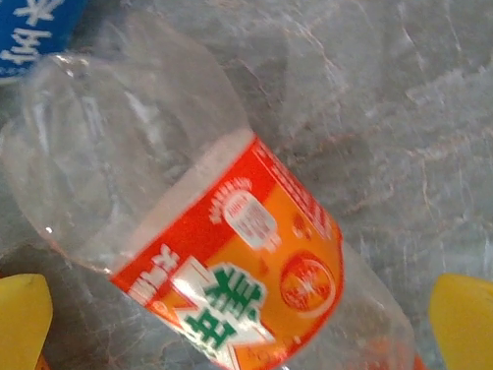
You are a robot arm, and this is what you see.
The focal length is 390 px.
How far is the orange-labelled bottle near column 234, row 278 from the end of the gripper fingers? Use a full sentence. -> Measured from the fingertips, the orange-labelled bottle near column 234, row 278 is 0.009 m away.
